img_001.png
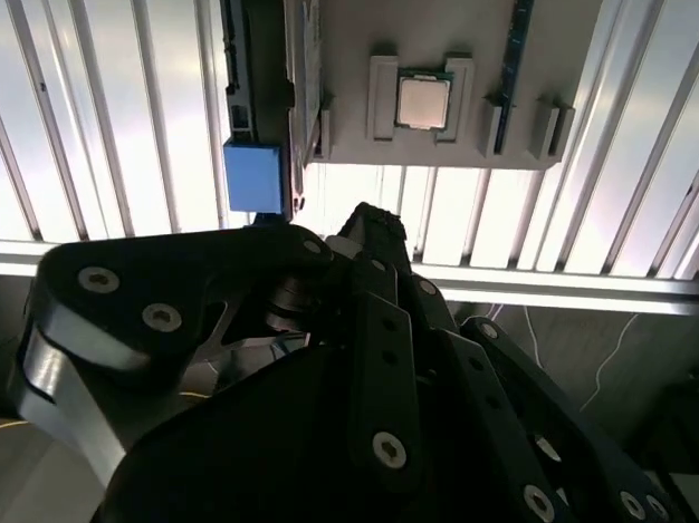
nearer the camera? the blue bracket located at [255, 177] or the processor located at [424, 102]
The blue bracket
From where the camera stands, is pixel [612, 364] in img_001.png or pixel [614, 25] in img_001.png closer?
Pixel [614, 25] in img_001.png
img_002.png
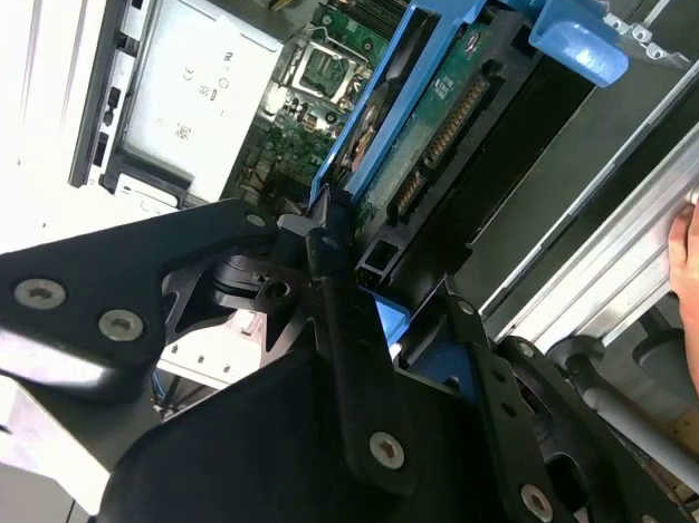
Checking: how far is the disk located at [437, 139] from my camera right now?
Approximately 11.1cm
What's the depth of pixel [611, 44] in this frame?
Approximately 9.0cm
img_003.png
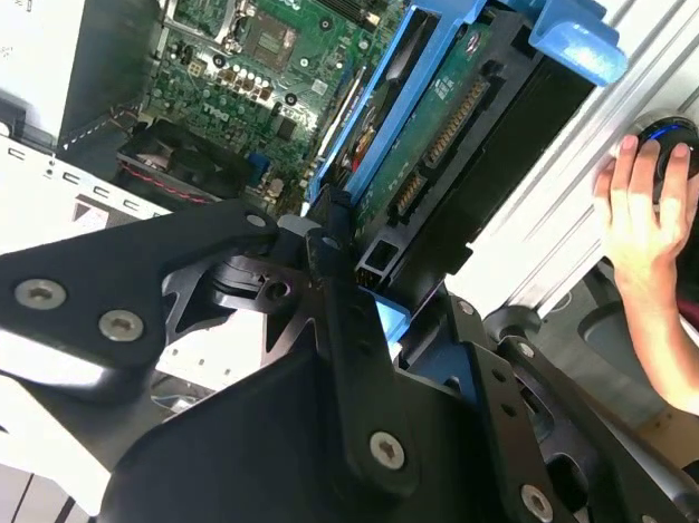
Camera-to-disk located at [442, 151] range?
Approximately 10.9cm
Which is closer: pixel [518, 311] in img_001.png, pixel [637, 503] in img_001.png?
Pixel [637, 503] in img_001.png
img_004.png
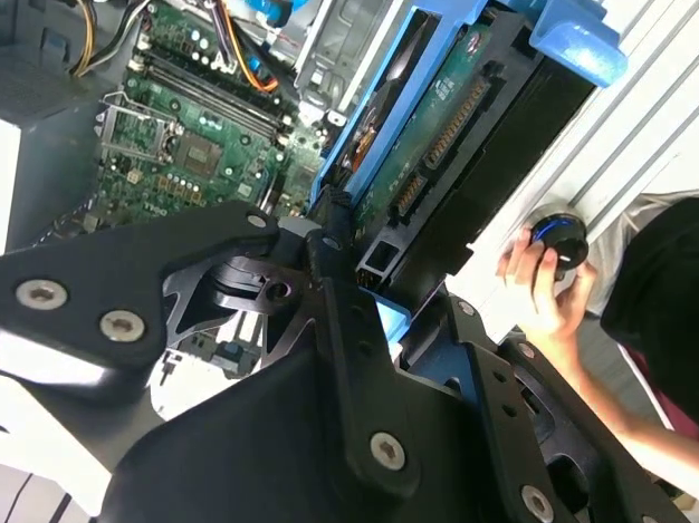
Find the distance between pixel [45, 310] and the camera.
Approximately 6.2cm
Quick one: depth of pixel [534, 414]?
Approximately 10.8cm
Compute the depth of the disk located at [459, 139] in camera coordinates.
Approximately 10.8cm
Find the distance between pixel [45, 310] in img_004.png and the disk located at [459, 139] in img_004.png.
Approximately 9.1cm
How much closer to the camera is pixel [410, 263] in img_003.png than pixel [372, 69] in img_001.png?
15.5cm
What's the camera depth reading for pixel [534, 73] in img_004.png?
Approximately 9.7cm
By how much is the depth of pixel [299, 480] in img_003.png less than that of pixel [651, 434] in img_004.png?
56.2cm
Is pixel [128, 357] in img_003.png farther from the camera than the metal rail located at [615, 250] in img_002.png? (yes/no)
No
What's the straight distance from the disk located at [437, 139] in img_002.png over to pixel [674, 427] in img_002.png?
Approximately 253.1cm
